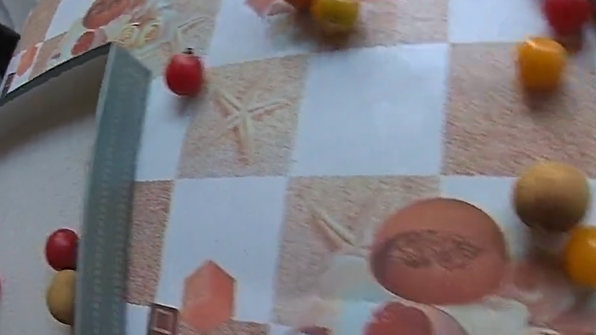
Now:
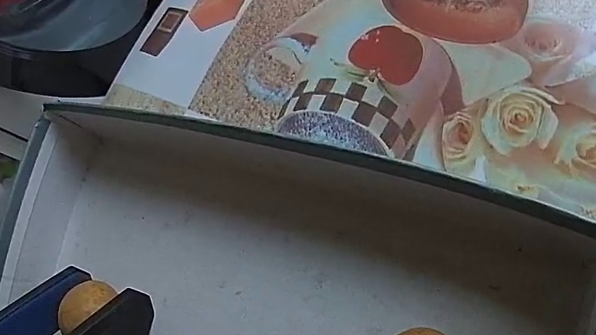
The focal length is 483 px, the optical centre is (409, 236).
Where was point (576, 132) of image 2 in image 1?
[145, 29]
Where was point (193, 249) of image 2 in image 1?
[20, 160]
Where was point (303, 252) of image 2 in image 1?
[55, 132]
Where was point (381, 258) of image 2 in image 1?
[78, 116]
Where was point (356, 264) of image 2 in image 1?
[71, 124]
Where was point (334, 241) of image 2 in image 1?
[64, 121]
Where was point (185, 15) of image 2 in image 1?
[14, 74]
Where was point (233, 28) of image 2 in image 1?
[32, 68]
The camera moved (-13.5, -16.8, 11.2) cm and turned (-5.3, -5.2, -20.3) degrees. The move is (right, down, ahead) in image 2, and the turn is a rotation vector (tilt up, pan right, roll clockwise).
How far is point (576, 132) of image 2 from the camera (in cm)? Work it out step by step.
In image 1: (145, 29)
Lens distortion: too large to triangulate
Depth ≈ 13.6 cm
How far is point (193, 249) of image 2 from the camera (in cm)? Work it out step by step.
In image 1: (20, 160)
Lens distortion: too large to triangulate
Depth ≈ 15.3 cm
